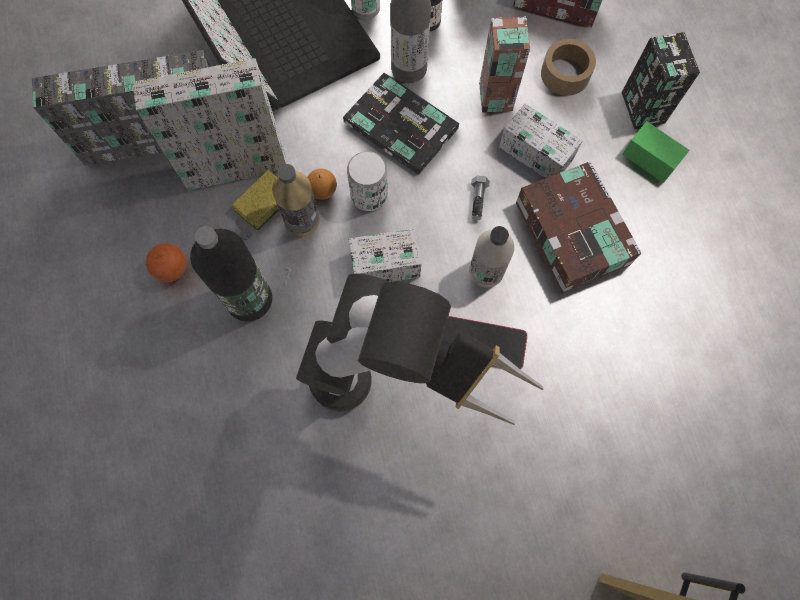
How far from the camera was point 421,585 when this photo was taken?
1162 mm

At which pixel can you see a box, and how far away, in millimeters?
(503, 63), 1275 millimeters

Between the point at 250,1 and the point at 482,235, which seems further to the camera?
the point at 250,1

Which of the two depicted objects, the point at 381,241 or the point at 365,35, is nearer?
the point at 381,241

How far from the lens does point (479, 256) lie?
3.945 feet

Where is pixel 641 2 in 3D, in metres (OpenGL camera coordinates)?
(0.523, 0.645, -1.510)

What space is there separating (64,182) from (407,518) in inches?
36.54

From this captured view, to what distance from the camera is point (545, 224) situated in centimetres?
128.1

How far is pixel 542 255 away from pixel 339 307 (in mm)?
539

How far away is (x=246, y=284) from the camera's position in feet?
3.73

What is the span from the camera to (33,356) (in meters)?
1.28

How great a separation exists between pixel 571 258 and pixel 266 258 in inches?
22.46

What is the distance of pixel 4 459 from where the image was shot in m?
1.22

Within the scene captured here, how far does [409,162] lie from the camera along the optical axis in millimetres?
1370

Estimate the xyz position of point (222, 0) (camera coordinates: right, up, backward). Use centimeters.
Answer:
(-38.1, 64.2, -149.4)

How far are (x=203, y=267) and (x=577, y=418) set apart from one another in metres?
0.69

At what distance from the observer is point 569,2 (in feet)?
4.74

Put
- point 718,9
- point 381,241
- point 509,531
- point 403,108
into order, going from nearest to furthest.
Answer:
point 509,531
point 381,241
point 403,108
point 718,9
